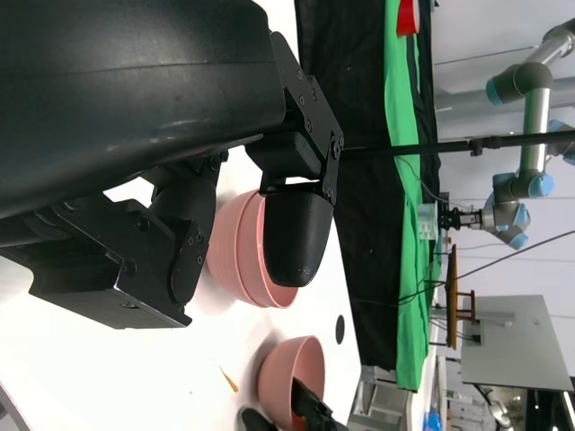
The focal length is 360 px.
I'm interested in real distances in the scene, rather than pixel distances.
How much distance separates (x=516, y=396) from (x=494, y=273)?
1.018 m

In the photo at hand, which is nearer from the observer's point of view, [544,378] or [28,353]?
[28,353]

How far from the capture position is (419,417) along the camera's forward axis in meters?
1.354

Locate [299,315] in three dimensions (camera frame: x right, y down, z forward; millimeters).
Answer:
(12, 157, 558)

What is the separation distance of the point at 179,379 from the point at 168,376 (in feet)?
0.051

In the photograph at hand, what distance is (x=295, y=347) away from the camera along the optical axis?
420mm

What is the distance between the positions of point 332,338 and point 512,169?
1.695m

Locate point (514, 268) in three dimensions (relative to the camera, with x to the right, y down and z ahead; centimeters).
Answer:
(134.5, 31.8, 213.8)

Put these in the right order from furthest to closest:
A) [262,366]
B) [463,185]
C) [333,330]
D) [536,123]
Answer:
[463,185]
[536,123]
[333,330]
[262,366]

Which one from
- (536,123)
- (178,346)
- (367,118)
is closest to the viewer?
(178,346)

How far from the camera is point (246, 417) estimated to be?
396 mm

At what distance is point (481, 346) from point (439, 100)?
4.692 ft

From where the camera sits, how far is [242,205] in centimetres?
33.0

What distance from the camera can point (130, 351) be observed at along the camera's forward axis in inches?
10.71

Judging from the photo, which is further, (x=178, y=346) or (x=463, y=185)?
(x=463, y=185)

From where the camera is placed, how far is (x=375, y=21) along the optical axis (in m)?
0.921

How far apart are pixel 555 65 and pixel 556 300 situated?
137.4cm

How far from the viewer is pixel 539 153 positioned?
122.2 cm

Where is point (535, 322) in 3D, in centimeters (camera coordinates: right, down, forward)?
(106.7, 47.1, 154.4)

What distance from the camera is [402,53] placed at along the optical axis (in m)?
0.994

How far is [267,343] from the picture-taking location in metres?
0.463

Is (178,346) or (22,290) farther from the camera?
(178,346)

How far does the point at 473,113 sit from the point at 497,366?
1.459 metres
